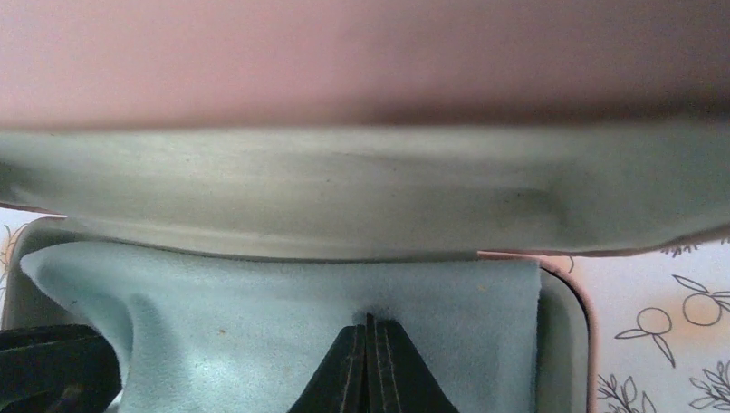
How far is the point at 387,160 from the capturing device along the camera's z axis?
86mm

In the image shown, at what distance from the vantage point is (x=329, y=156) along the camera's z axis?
0.09 m

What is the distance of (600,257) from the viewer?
0.283 ft

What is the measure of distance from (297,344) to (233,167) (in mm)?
49

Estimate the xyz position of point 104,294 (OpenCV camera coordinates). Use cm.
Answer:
(-8.1, 2.7, 12.0)

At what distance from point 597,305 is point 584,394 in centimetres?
2.0

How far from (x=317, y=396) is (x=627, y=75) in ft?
0.29

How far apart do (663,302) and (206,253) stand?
0.11 m

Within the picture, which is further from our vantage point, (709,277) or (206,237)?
(206,237)

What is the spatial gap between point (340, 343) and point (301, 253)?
0.089ft

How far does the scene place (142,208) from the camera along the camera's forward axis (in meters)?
0.10

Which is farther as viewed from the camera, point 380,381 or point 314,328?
point 314,328

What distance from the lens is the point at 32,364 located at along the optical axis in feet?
0.31

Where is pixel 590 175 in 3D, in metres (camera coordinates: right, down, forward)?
(0.047, -0.007, 0.080)

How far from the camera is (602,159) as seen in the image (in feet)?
0.26

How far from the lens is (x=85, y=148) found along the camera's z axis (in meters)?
0.10

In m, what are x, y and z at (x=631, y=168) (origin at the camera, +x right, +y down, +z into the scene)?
(0.055, -0.008, 0.079)

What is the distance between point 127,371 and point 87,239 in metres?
0.04

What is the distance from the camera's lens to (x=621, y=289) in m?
0.08

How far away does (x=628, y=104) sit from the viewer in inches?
3.17

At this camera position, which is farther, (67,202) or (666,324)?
(67,202)
